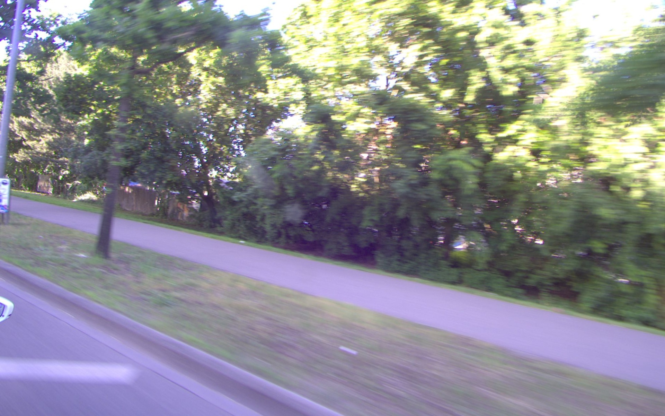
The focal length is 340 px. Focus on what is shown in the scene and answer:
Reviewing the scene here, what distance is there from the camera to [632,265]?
803cm

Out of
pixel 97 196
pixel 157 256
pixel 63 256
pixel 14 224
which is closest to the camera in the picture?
pixel 63 256

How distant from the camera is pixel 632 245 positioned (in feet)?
25.3

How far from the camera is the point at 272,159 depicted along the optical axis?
1069cm

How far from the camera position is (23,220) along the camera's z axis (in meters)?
10.5

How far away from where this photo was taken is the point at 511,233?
9367 mm

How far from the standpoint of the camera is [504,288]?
1045 cm

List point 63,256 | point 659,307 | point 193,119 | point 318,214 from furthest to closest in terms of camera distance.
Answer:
point 193,119
point 318,214
point 659,307
point 63,256

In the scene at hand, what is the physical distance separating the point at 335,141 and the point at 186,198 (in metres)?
10.1

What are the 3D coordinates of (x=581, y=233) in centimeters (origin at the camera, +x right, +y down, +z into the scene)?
(620, 38, 855)

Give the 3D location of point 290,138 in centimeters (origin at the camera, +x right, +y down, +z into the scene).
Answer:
(-139, -244, 1099)

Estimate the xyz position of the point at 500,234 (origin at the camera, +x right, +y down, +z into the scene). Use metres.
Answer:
(4.99, 0.49, 10.22)

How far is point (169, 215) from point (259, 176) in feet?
55.0

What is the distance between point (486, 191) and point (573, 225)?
3815 millimetres

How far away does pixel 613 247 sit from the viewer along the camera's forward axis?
31.2 ft

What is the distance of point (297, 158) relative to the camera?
1099 centimetres

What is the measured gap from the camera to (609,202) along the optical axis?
9055mm

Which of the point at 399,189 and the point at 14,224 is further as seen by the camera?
the point at 14,224

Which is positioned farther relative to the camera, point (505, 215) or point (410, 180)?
point (505, 215)

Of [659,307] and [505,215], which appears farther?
[505,215]

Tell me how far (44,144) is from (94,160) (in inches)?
723

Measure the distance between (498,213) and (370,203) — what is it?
422 cm

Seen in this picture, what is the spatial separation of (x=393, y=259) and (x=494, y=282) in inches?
134
